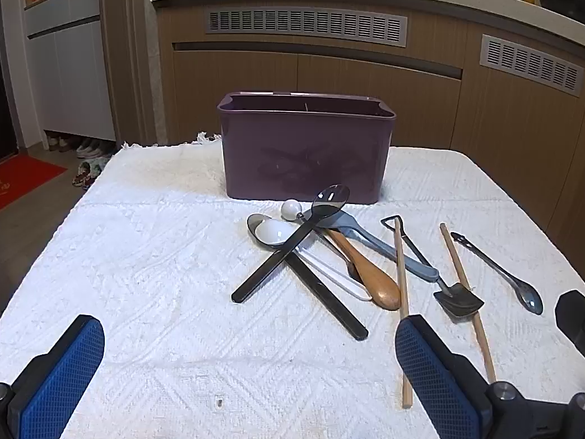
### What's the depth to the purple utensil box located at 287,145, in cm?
35.6

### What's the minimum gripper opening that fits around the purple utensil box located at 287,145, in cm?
17.8

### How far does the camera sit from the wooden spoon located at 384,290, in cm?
25.9

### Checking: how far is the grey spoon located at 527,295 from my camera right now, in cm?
24.1

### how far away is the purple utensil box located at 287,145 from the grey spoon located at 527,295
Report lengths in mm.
290

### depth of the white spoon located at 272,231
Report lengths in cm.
32.8

